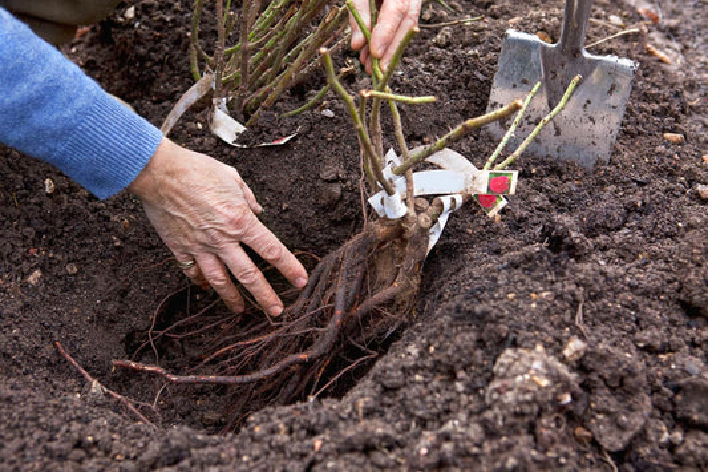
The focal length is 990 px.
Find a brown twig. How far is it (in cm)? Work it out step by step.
Location: (101, 386)
Edge pixels: (55, 347), (156, 427)
Span in pixels = sqrt((156 - 55)^2 + (427 - 347)^2) = 129 px
True span: about 11.7 cm
Depth = focal length * true span / span in pixels = 990 * 11.7 / 129 = 89.8 cm
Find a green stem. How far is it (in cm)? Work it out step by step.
Location: (357, 124)
Edge pixels: (322, 48), (391, 194)
Span in pixels = sqrt((391 - 322)^2 + (194 - 48)^2) = 161 px
True span: about 14.1 cm
Depth = focal length * true span / span in pixels = 990 * 14.1 / 161 = 86.7 cm
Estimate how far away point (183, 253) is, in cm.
97.7
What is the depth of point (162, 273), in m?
1.065
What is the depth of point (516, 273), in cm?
86.8
